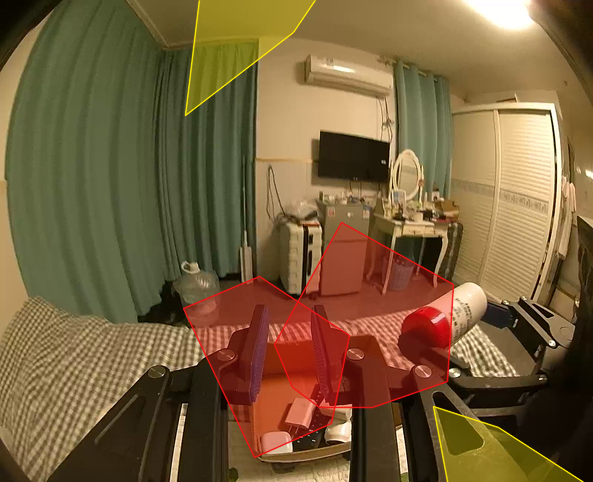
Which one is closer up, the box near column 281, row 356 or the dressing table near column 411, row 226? The box
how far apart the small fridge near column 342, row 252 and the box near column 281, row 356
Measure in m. ~1.58 m
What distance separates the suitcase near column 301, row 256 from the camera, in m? ~1.80 m
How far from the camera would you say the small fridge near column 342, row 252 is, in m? ~1.87 m
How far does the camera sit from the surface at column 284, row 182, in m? ~2.01 m
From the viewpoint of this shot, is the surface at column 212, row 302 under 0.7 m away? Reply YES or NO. NO
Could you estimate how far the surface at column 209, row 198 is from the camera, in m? ~1.99 m
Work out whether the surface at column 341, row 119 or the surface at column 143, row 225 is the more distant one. The surface at column 341, row 119
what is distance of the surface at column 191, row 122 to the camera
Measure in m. ~1.72 m
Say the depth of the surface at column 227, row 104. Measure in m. ~1.73 m
